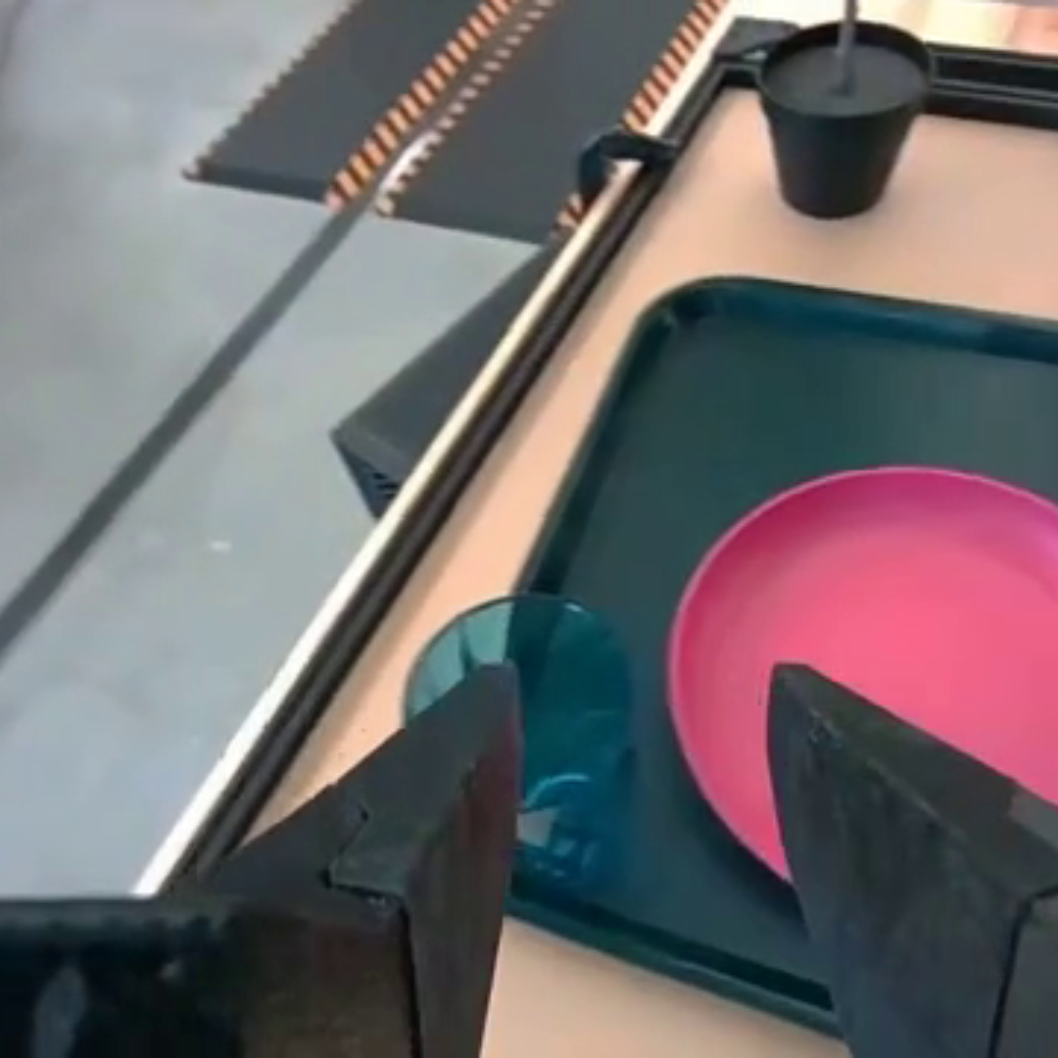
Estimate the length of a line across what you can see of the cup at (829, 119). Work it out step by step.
Physical size ≈ 10.4 cm
Endpoints: (768, 119), (912, 119)
Size in pixels = 912 - 768 = 144 px
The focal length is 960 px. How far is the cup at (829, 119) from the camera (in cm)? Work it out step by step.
Distance = focal length × physical size / size in pixels = 960 × 10.4 / 144 = 69.3 cm
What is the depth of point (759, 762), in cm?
50.0
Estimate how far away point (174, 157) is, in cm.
274.9
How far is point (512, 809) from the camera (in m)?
0.097
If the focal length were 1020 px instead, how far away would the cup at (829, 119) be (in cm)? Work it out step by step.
Distance = focal length × physical size / size in pixels = 1020 × 10.4 / 144 = 73.7 cm
